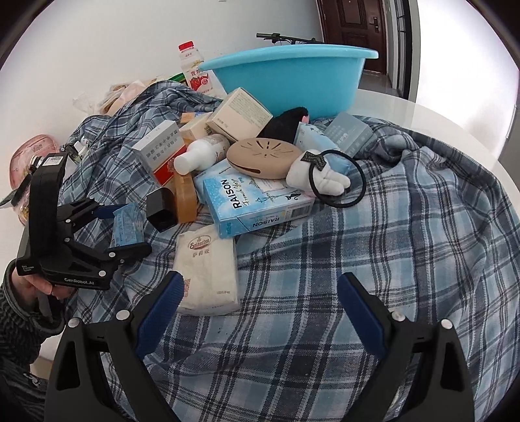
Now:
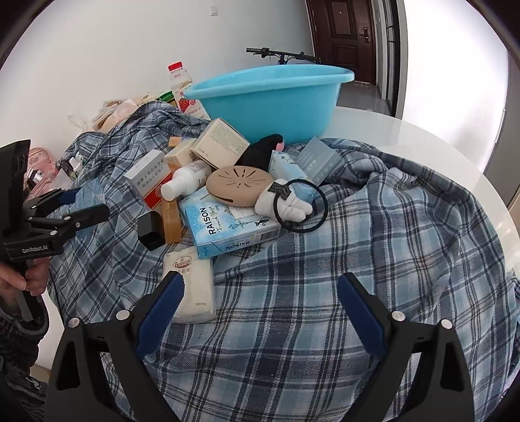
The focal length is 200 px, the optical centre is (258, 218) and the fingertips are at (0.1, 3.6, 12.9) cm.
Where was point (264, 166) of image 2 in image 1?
[290, 139]
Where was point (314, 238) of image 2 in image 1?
[353, 214]
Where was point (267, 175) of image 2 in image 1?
[294, 148]
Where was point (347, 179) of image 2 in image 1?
[379, 156]
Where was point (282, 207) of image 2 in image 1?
[318, 178]
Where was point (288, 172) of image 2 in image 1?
[318, 143]
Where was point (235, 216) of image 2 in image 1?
[262, 188]
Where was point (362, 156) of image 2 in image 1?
[395, 132]
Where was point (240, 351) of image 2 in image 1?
[270, 348]
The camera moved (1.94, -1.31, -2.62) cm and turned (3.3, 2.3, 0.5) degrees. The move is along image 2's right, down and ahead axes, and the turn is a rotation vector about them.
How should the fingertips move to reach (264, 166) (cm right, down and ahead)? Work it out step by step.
Match in image 1: (290, 139)
Lens distortion: small
Corrected for the turn = (290, 139) rotated by (-3.3, -2.3, -0.5) degrees = (281, 152)
Disparity in x = 281 − 264 = 17 px
Pixels from centre = 281 − 258 = 23 px
Depth = (focal length × move right − pixels from centre × move ahead) ÷ disparity = (200 × 1.94 − 23 × (-2.62)) ÷ 17 = (388 − (-60.26)) ÷ 17 = 448.26 ÷ 17 = 26.4 cm
Right of the camera = (x − centre x) × depth ÷ focal length = (264 − 258) × 26.4 ÷ 200 = 0.8 cm
Down from the camera = (y − centre y) × depth ÷ focal length = (166 − 218) × 26.4 ÷ 200 = -6.9 cm
Offset = (right, down, depth) − fingertips = (0.8, -6.9, 26.4) − (0.1, 3.6, 12.9) = (0.7, -10.5, 13.5) cm
Would the fingertips close on that exact spot? no
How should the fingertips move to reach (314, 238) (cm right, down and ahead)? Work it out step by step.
Match in image 1: (353, 214)
Lens distortion: too large to triangulate
Depth by eye ≈ 17.5 cm
Right of the camera = (x − centre x) × depth ÷ focal length = (314 − 258) × 17.5 ÷ 200 = 4.9 cm
Down from the camera = (y − centre y) × depth ÷ focal length = (238 − 218) × 17.5 ÷ 200 = 1.8 cm
Offset = (right, down, depth) − fingertips = (4.9, 1.8, 17.5) − (0.1, 3.6, 12.9) = (4.8, -1.8, 4.6) cm
Would the fingertips close on that exact spot? no
